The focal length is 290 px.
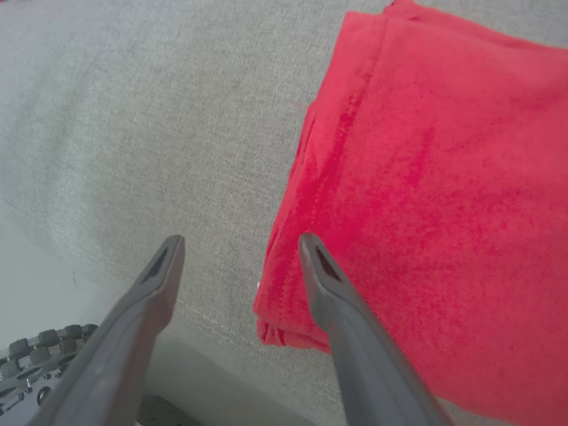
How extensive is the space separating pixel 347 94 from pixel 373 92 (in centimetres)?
1.1

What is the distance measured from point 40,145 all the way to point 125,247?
13.0cm

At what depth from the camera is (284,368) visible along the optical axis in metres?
0.146

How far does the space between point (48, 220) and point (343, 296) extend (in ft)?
0.774

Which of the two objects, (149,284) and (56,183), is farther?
(56,183)

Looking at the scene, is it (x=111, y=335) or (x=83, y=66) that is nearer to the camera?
(x=111, y=335)

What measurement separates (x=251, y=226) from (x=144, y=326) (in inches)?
3.83

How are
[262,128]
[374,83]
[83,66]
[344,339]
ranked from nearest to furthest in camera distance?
[344,339]
[374,83]
[262,128]
[83,66]

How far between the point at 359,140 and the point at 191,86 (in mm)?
127

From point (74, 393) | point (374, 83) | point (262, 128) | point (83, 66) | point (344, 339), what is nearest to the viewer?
point (74, 393)

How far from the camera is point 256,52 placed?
192 mm

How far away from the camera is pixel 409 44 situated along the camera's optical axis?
0.127 m

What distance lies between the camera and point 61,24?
25.4cm

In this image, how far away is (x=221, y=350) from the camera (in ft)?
0.514

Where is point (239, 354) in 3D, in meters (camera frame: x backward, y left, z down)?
(-0.153, 0.024, 0.079)

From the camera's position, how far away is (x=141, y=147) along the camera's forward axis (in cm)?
19.2

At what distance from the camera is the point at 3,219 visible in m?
0.224

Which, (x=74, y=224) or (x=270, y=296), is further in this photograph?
(x=74, y=224)

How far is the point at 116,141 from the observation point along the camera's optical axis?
19.9 cm

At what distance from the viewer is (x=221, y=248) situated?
16.5 centimetres

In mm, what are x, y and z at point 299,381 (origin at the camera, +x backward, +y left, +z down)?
(-144, -8, 87)

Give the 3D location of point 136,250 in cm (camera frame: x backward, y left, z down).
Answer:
(-17.9, 9.6, 2.4)

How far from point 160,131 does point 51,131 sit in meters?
0.113
